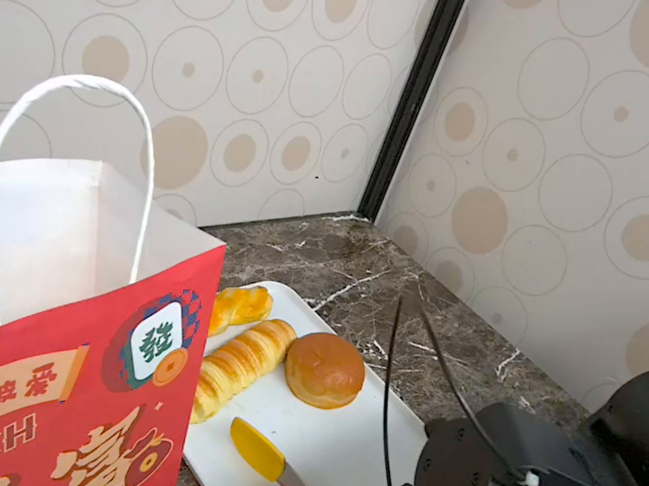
Set the gripper width for the round brown bun at 323,360: how wide is it? I need it in cm. No need to be exact. Write numbers in words. nine centimetres
Estimate depth: the round brown bun at 323,360. I need it in cm. No need to be exact. Write numbers in words. sixty-three centimetres
